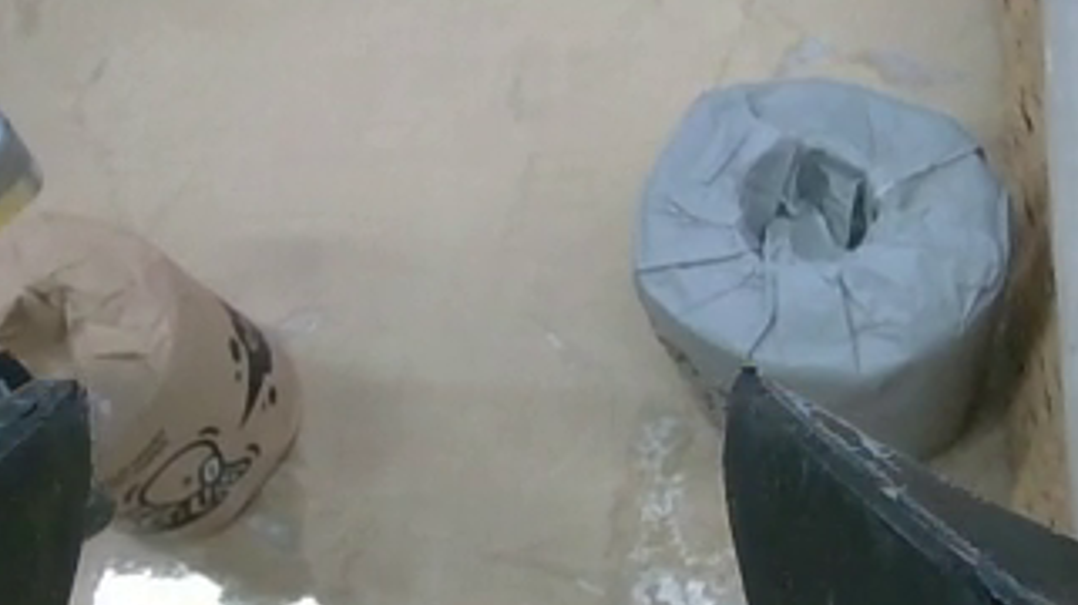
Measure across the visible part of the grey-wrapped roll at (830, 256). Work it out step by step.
Real size ≈ 10.8 cm
Opposite edges: (639, 212), (1002, 297)
Apparent size = sqrt((1002 - 639)^2 + (297 - 212)^2) = 373 px
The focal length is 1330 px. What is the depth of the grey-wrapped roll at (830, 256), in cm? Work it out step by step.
Distance = focal length * real size / apparent size = 1330 * 10.8 / 373 = 38.5 cm
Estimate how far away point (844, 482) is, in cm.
10.9
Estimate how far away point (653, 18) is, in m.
0.583
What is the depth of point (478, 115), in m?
0.589
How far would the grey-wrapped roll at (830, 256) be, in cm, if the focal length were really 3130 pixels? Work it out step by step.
Distance = focal length * real size / apparent size = 3130 * 10.8 / 373 = 90.6 cm
